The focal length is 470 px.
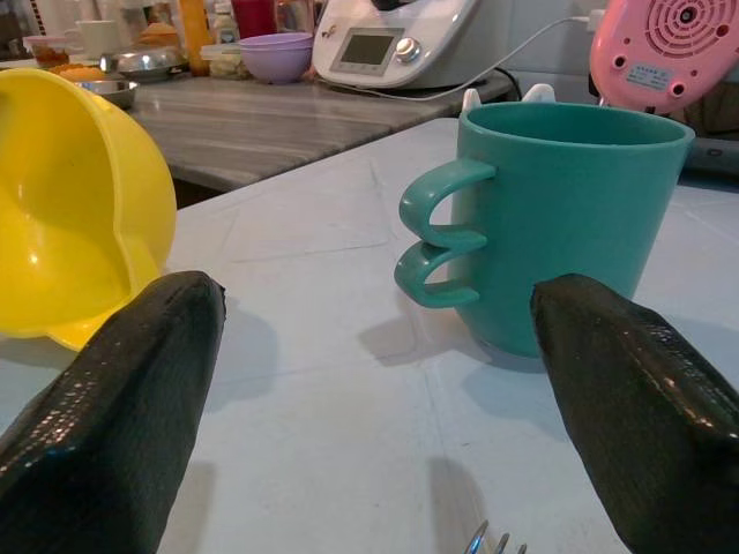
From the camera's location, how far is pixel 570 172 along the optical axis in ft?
0.484

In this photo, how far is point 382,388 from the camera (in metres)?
0.179

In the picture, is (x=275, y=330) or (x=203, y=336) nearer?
(x=203, y=336)

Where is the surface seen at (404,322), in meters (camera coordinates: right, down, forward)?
(0.017, 0.024, 0.211)

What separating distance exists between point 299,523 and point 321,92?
736 millimetres

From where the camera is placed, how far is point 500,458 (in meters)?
0.150

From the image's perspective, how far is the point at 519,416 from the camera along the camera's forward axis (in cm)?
16.5

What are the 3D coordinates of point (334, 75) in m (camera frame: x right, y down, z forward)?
(-0.056, -0.326, 0.782)

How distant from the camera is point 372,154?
0.452 metres

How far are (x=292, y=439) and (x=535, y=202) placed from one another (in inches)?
4.50

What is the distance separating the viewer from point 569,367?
85mm

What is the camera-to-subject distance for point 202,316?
0.287 ft

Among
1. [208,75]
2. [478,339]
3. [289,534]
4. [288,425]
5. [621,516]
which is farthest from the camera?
[208,75]

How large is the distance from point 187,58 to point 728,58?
0.943 metres

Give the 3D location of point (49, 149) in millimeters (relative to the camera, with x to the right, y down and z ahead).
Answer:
(-145, -55, 211)

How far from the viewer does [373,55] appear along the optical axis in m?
0.739

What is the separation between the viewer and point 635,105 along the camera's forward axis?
0.439m

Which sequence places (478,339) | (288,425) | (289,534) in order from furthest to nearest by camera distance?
(478,339) > (288,425) > (289,534)

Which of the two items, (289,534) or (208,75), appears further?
(208,75)

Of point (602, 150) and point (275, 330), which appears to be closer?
point (602, 150)

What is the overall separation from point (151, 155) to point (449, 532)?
183 millimetres

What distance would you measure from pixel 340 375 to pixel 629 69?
418 millimetres

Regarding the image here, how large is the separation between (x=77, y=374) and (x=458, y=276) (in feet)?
0.495
